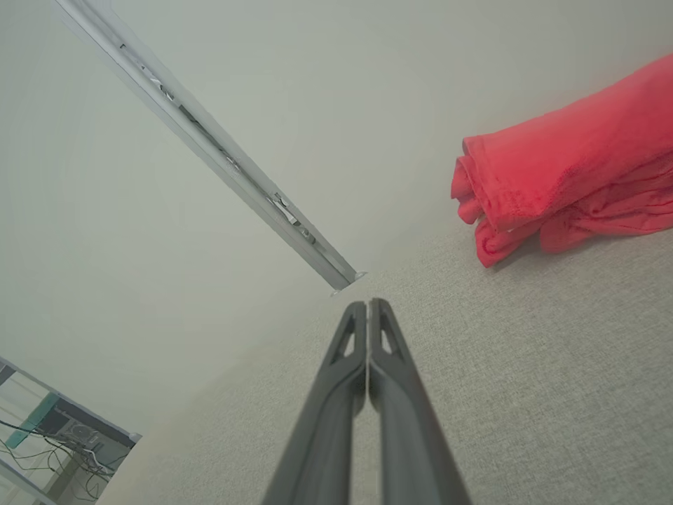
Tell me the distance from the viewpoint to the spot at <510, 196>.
Depth: 9.3 in.
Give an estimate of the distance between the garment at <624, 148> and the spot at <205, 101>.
Close to 27.4 in.
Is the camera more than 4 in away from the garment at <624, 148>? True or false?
True
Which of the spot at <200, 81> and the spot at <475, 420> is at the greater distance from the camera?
The farther one is the spot at <200, 81>.
